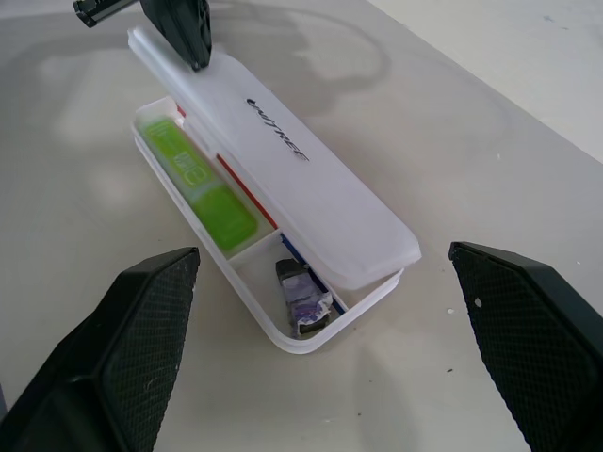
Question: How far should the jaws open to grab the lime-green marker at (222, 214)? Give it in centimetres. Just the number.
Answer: 2.5

